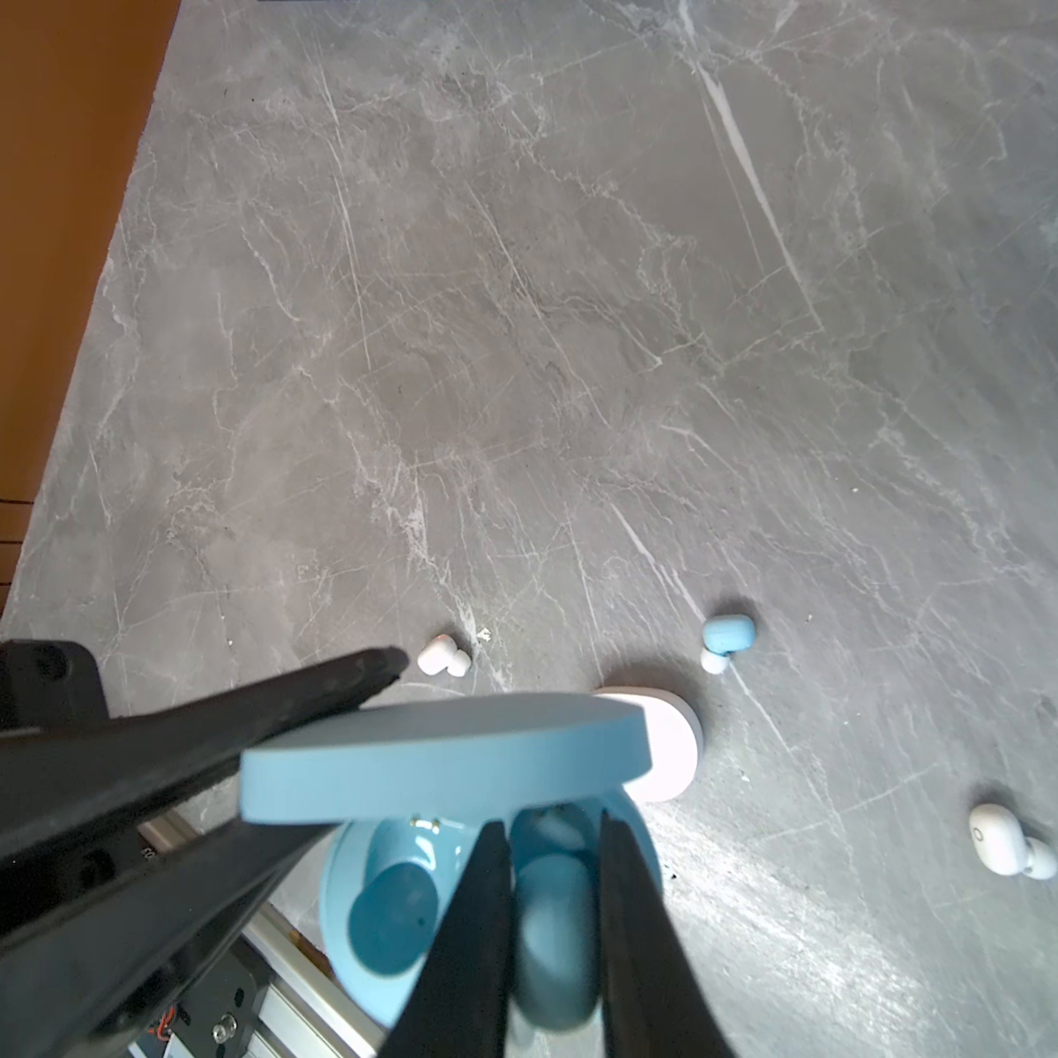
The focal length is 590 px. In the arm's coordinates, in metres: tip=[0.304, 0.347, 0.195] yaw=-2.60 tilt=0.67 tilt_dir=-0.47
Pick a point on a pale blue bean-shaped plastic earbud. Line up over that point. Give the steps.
Pale blue bean-shaped plastic earbud: pixel (553, 926)
Spot straight below the gripper: (721, 678)
Error right in the picture ≈ 0.008 m, after correcting for the viewing angle (in raw pixels, the point is left of the landing spot)
Error up in the picture ≈ 0.001 m
Picture right, in the arm's axes = (cos(yaw), sin(yaw)) = (cos(-2.60), sin(-2.60)) = (-0.857, -0.516)
Picture up, in the arm's axes = (-sin(yaw), cos(yaw)) = (0.516, -0.857)
Move = error right × picture right + error up × picture up = 0.008 × (-0.857, -0.516) + 0.001 × (0.516, -0.857) = (-0.006, -0.005) m
Target = tip + move = (0.304, 0.347) + (-0.006, -0.005) = (0.298, 0.342) m
Distance to move = √((-0.006)² + (-0.005)²) = 0.008 m
Lined up to begin with (within 0.02 m)? 0.008 < 0.02, so yes
